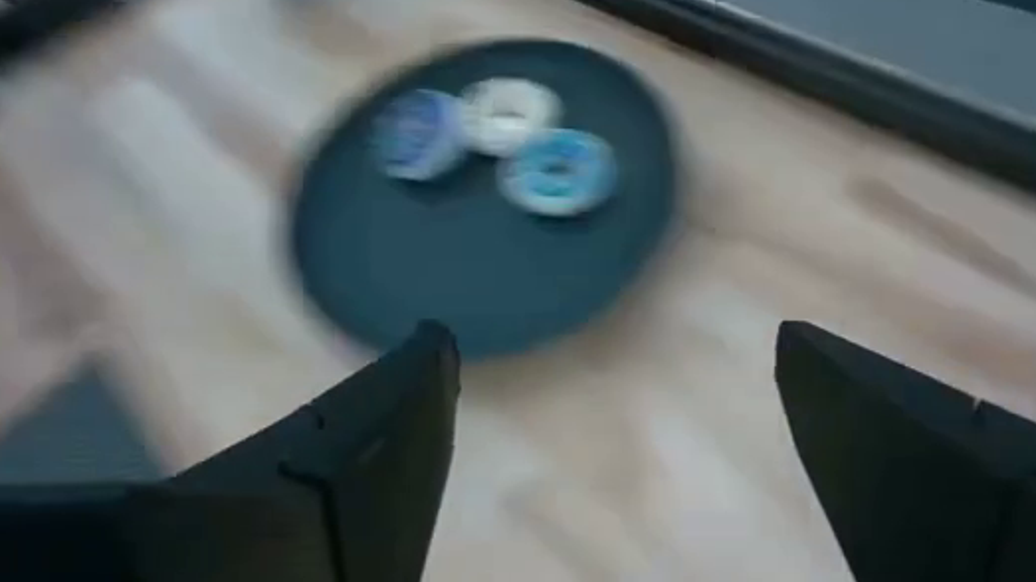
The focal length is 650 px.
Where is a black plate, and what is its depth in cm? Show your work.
Position in the image: (413, 250)
Endpoints: (300, 273), (666, 131)
Size in pixels = √((666 - 300)² + (273 - 131)²) = 393 px
Actual size ≈ 18.3 cm
Distance = focal length · actual size / size in pixels = 650 · 18.3 / 393 = 30.3 cm
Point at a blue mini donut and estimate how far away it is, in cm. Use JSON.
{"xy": [559, 173], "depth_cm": 30.3}
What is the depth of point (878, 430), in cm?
7.8
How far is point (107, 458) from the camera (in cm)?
28.0
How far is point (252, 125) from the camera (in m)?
0.401
